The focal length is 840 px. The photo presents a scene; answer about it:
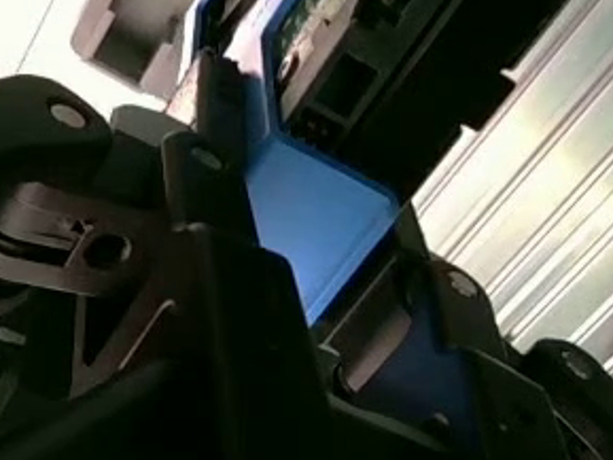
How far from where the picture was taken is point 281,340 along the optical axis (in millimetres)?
87

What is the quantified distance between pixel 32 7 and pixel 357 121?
37.5 centimetres

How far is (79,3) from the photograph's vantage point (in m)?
0.454

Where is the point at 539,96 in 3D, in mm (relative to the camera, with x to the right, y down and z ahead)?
(136, -79, 507)

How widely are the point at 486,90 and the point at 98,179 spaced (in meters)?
0.059

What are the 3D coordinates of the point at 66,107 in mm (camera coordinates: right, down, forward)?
(-32, -16, 108)

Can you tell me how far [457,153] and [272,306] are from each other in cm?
44.5

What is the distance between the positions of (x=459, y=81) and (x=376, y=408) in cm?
4.9

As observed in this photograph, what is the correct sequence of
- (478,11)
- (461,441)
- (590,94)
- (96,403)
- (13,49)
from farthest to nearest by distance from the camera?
1. (590,94)
2. (13,49)
3. (478,11)
4. (461,441)
5. (96,403)

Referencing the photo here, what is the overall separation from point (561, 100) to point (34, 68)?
30.9 centimetres

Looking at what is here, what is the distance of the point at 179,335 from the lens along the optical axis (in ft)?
0.293

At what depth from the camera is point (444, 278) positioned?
5.15 inches

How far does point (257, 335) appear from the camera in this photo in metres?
0.086

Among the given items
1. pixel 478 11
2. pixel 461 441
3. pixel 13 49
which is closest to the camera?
pixel 461 441

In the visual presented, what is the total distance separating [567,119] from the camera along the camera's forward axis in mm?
516

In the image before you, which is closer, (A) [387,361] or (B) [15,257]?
(B) [15,257]

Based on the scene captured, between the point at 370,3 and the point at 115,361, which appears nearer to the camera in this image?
the point at 115,361

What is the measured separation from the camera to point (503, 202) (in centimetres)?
54.4

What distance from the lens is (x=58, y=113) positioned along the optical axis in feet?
0.344

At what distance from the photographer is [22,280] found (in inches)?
4.07

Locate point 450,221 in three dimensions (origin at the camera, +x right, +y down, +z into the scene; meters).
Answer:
(0.091, -0.006, 0.549)

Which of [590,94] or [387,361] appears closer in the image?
[387,361]
